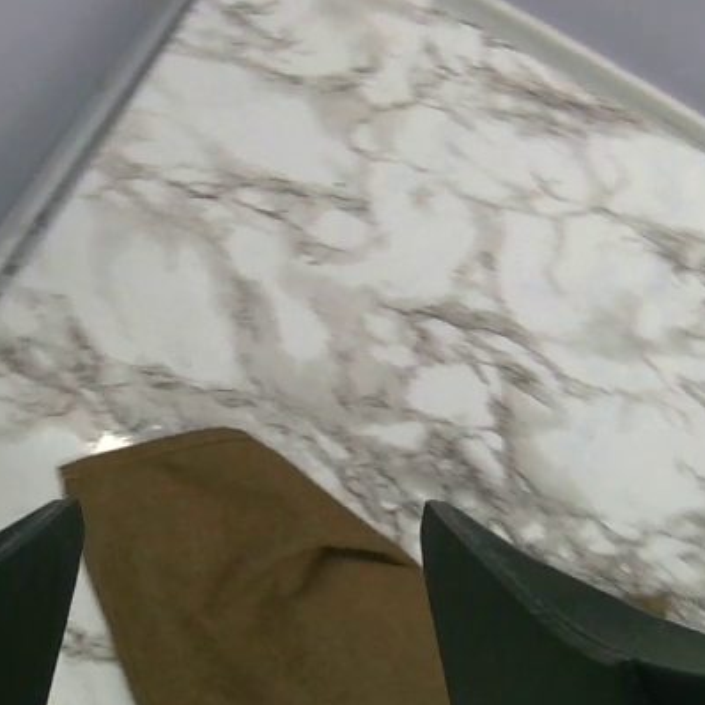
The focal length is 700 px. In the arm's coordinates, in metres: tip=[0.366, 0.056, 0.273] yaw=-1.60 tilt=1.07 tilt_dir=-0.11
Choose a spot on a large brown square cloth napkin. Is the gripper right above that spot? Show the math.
Large brown square cloth napkin: pixel (268, 617)
Spot straight below the gripper: (201, 546)
Offset right in the picture ≈ 0.038 m
Offset up in the picture ≈ -0.039 m
Picture right, in the arm's axes = (cos(yaw), sin(yaw)) = (cos(-1.60), sin(-1.60)) = (-0.029, -1.000)
Picture up, in the arm's axes = (-sin(yaw), cos(yaw)) = (1.000, -0.029)
Move = offset right × picture right + offset up × picture up = 0.038 × (-0.029, -1.000) + (-0.039) × (1.000, -0.029) = (-0.040, -0.037) m
New position = tip + move = (0.366, 0.056) + (-0.040, -0.037) = (0.326, 0.019) m
Distance to move = √((-0.040)² + (-0.037)²) = 0.054 m
Lined up (within 0.02 m)? 0.054 ≥ 0.02, so no
